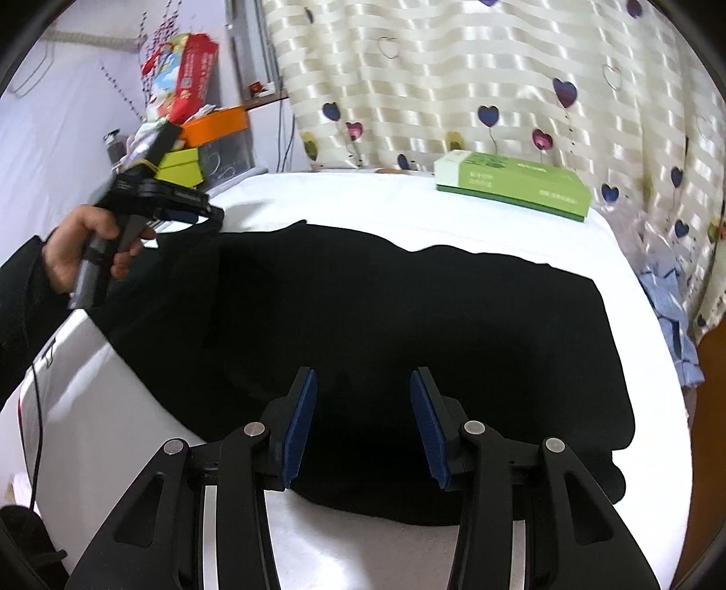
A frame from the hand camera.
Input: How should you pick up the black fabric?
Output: Pinch an edge and lift gently
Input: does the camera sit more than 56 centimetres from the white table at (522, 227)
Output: No
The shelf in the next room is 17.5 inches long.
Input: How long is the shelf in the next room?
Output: 17.5 inches
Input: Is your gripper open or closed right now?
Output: Your gripper is open.
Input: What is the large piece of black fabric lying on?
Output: A white table
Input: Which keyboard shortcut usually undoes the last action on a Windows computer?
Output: Ctrl+Z
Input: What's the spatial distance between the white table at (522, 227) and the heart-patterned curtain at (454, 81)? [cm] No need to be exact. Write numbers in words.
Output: Thirty-four centimetres
